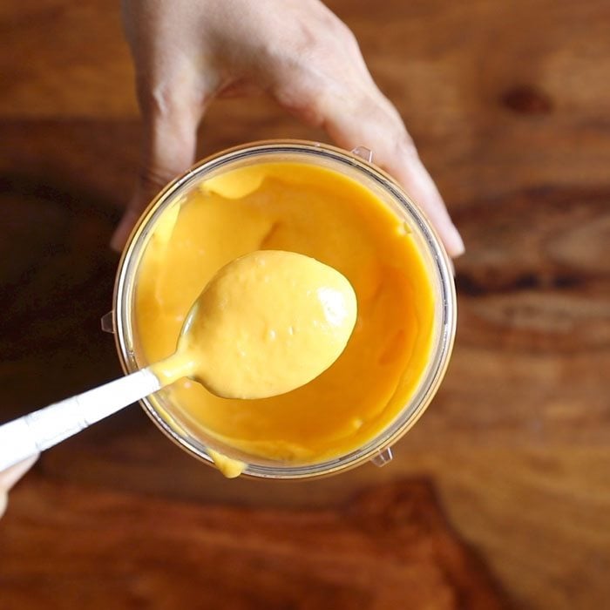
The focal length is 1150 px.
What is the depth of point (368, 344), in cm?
32.5
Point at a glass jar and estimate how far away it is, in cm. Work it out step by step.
Pixel: (391, 200)
Opposite edges: (114, 289), (454, 305)
Size in pixels = √((454 - 114)² + (305 - 289)²) = 340 px
Real size ≈ 9.5 cm
Distance = focal length × real size / size in pixels = 1150 × 9.5 / 340 = 32.1 cm
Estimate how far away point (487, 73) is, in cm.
37.6
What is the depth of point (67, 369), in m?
0.372
